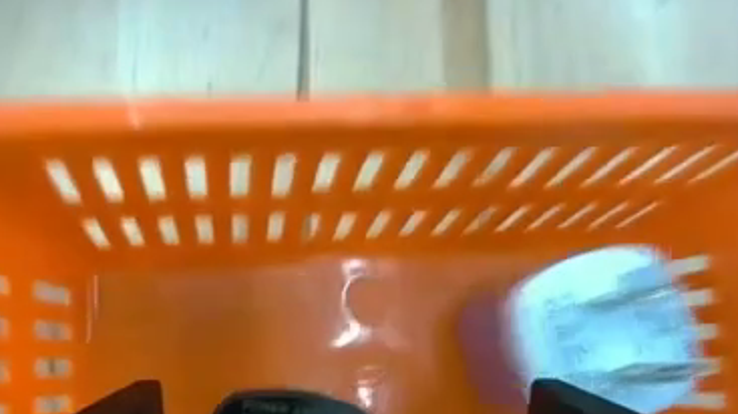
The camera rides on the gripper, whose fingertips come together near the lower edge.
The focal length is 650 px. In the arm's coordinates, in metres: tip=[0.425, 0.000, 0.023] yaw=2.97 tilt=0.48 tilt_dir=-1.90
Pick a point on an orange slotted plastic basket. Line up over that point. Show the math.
Orange slotted plastic basket: pixel (369, 324)
Where the gripper would land: (328, 397)
Gap right in the image ≈ 0.008 m
Gap up in the image ≈ 0.016 m
Image right, in the arm's axes = (cos(yaw), sin(yaw)) = (cos(2.97), sin(2.97)) = (-0.985, 0.171)
Image up, in the arm's axes = (-sin(yaw), cos(yaw)) = (-0.171, -0.985)
Move = gap right × image right + gap up × image up = 0.008 × (-0.985, 0.171) + 0.016 × (-0.171, -0.985) = (-0.011, -0.014) m
New position = tip + move = (0.425, 0.000) + (-0.011, -0.014) = (0.414, -0.014) m
Length of the move = √((-0.011)² + (-0.014)²) = 0.018 m
Lined up to begin with (within 0.02 m)? 0.018 < 0.02, so yes
